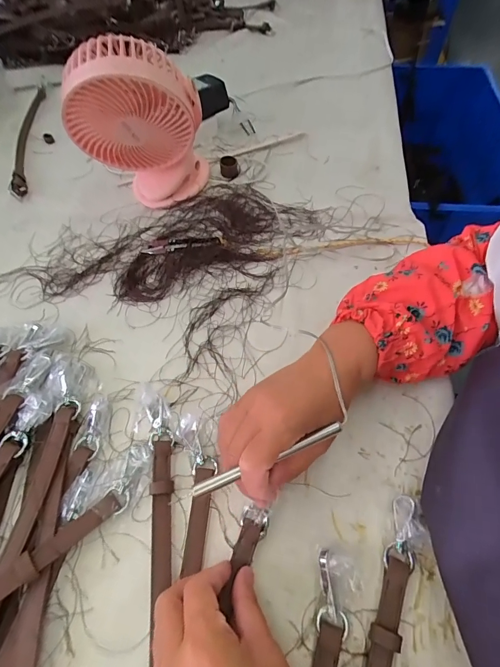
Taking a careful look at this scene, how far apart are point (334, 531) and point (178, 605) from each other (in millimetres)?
130

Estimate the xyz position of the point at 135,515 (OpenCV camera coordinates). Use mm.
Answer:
(-97, 154, 302)

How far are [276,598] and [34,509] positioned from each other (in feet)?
0.671

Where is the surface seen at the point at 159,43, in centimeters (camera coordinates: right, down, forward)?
(-17.6, -56.4, 69.3)

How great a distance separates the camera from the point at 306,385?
287 millimetres

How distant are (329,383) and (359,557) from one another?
0.137m

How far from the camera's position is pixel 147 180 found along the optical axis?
18.58 inches

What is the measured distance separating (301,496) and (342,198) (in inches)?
14.86

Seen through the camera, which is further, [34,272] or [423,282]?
[34,272]

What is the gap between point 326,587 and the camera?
264 mm

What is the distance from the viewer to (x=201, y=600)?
0.730 ft

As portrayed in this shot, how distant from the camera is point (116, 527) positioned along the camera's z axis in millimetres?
296

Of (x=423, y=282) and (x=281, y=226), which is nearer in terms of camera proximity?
(x=423, y=282)

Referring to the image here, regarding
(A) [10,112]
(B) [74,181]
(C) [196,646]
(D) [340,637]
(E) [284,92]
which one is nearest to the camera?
(C) [196,646]

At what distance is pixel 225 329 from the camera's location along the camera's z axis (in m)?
0.395

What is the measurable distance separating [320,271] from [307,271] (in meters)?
0.016

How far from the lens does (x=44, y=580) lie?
0.888ft

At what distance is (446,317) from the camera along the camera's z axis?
315mm

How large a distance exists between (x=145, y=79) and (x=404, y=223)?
342mm

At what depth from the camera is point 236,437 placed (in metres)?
0.281

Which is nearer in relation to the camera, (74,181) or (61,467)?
(61,467)

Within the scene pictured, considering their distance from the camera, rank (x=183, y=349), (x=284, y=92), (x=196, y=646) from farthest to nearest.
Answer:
(x=284, y=92), (x=183, y=349), (x=196, y=646)

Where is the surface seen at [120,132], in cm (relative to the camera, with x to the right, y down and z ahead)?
(-14.0, -21.9, 38.8)
